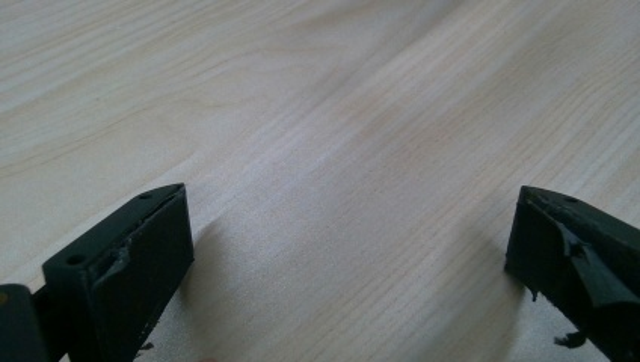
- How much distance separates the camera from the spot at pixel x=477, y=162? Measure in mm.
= 117
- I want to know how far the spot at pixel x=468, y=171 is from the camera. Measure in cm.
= 11.6
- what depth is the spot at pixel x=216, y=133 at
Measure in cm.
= 12.2
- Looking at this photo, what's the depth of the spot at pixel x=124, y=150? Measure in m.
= 0.119
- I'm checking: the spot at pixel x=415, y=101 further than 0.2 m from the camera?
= No
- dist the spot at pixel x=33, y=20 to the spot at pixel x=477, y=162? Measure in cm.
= 19.9
